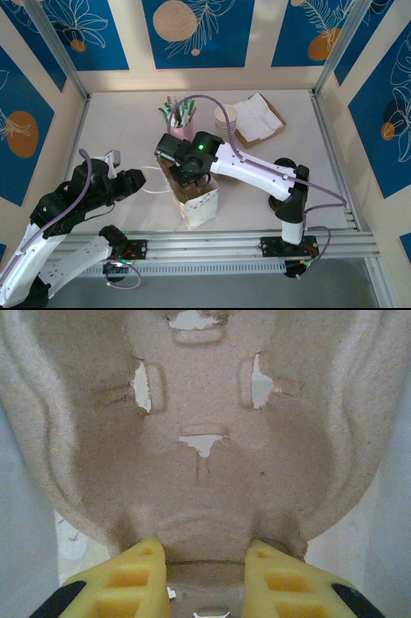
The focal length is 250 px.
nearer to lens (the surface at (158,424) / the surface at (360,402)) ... The surface at (360,402).
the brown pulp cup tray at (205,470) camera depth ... 9.3 cm.
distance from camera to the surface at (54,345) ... 6.8 cm.
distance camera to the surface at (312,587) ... 6.2 cm.
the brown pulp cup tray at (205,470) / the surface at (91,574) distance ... 4.9 cm.
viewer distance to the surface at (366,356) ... 6.4 cm.
